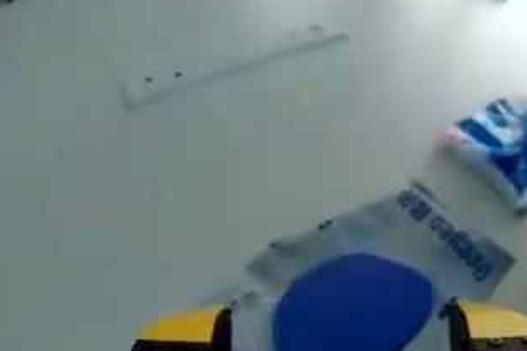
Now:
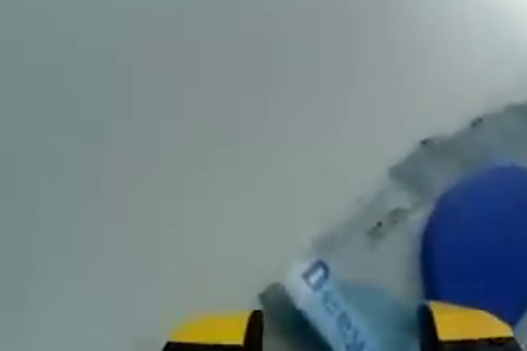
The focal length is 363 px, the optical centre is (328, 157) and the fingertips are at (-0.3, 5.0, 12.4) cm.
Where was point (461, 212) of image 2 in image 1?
[308, 296]
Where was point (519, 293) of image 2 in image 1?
out of view
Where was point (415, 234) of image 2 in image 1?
[268, 313]
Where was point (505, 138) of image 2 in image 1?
[356, 233]
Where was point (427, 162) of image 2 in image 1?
[277, 258]
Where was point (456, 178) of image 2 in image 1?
[305, 267]
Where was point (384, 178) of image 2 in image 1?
[242, 270]
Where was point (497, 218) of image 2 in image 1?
[340, 297]
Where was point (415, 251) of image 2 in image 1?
[265, 322]
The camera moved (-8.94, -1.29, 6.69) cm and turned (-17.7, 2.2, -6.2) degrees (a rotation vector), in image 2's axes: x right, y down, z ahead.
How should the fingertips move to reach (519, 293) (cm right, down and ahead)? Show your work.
In image 1: out of view, so can't triangulate
Estimated depth ~ 14.9 cm
Right of the camera ~ 9.2 cm
Down from the camera ~ 6.6 cm
Offset = (right, down, depth) - fingertips = (9.2, 6.6, 14.9) - (-0.3, 5.0, 12.4) = (9.5, 1.6, 2.5) cm
Is that point where the fingertips would close? no
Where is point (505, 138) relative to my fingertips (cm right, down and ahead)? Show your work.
In image 1: (356, 233)
Lens distortion: too large to triangulate
Estimated depth ~ 18.6 cm
Right of the camera ~ 9.9 cm
Down from the camera ~ -1.0 cm
Offset = (right, down, depth) - fingertips = (9.9, -1.0, 18.6) - (-0.3, 5.0, 12.4) = (10.2, -6.0, 6.2) cm
Is that point where the fingertips would close? no
